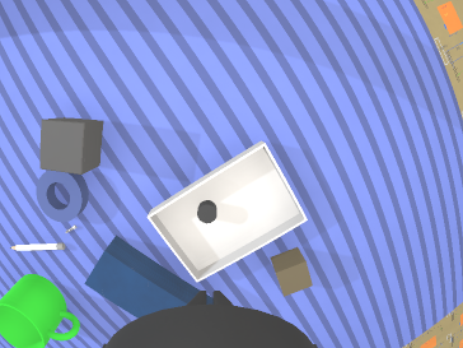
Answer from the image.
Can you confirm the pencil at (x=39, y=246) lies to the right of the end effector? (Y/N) N
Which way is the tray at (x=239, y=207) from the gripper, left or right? Pretty sure it's right.
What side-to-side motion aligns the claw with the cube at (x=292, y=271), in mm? Probably 88 mm to the right.
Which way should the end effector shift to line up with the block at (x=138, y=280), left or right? Left, that's it.
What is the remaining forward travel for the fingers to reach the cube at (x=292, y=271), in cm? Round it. 13 cm or so.
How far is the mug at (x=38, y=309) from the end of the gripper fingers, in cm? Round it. Close to 27 cm.
